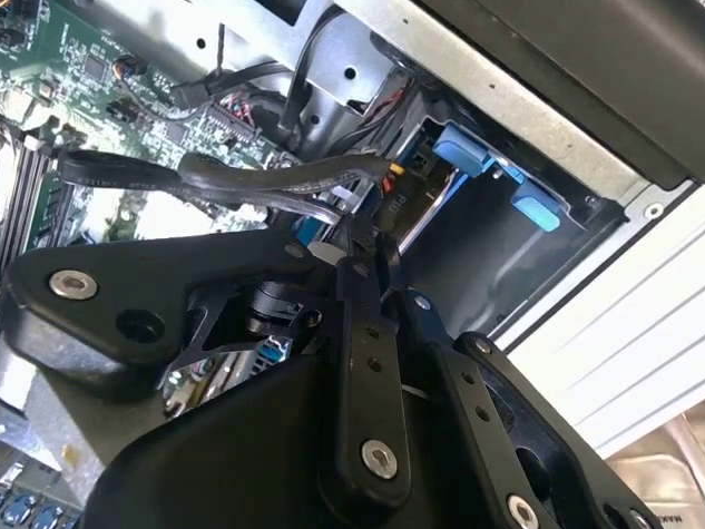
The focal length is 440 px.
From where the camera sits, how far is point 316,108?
0.911 ft

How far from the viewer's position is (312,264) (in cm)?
11.0

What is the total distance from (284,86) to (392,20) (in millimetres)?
169

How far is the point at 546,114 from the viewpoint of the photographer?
0.387 ft

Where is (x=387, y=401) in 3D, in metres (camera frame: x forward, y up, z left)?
(0.076, -0.024, -0.006)

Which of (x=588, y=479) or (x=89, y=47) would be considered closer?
(x=588, y=479)

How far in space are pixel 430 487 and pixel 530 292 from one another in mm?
107

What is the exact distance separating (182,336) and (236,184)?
0.273ft

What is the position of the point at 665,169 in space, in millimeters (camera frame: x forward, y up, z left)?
(122, 26, -87)

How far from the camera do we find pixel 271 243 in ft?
0.35

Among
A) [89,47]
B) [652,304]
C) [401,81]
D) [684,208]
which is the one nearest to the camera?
[401,81]

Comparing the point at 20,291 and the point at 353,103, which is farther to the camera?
the point at 353,103

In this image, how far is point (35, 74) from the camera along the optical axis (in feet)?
0.90

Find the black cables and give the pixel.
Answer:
[219, 177]

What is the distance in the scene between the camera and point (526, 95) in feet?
0.38

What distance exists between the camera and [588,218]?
0.14 m

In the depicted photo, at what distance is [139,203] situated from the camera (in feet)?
1.02

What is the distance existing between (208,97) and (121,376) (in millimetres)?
224
